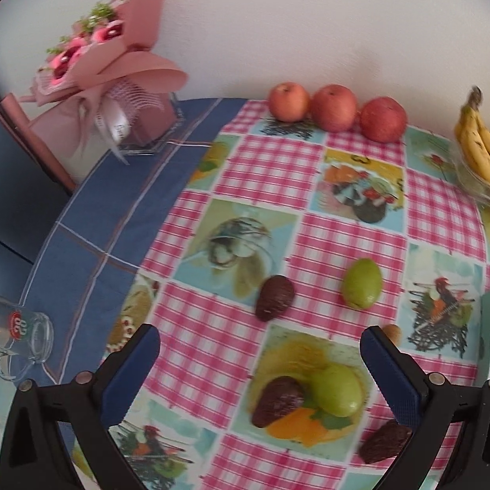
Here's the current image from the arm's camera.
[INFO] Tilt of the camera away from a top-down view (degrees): 30
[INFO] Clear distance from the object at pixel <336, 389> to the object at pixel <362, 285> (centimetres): 5.1
